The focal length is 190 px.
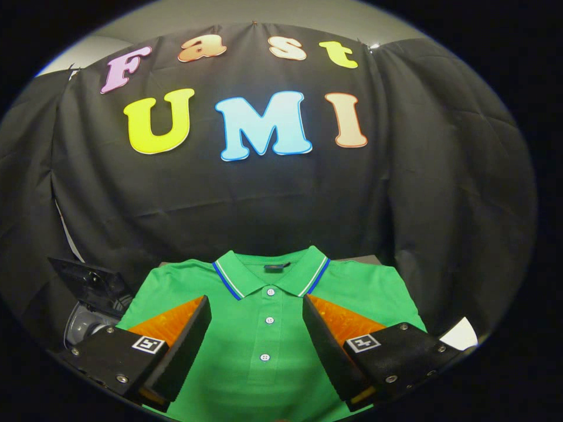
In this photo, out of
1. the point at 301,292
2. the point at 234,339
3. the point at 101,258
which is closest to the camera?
the point at 234,339

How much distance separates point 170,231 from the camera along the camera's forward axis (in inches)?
28.31

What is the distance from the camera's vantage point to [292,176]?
74.6cm

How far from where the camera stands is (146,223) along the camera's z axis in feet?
2.213

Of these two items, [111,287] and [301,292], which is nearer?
[301,292]

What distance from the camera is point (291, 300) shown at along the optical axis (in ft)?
0.692

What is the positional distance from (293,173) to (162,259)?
28.67 inches

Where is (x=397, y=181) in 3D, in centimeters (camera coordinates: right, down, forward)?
(51.1, -14.9, 72.3)

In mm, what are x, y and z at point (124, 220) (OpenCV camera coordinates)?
(-677, 40, 632)

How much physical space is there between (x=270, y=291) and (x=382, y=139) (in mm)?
830

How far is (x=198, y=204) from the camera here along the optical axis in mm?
728

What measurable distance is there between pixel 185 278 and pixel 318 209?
2.114 ft

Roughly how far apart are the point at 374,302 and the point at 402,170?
2.348 ft

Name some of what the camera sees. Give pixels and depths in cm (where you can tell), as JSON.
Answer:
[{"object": "green polo shirt", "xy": [261, 328], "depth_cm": 17.1}, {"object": "small washing machine", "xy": [85, 325]}]

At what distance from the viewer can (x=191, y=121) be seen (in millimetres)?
630

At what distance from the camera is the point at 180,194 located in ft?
2.287

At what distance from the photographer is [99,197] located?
21.81 inches

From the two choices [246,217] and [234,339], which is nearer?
[234,339]
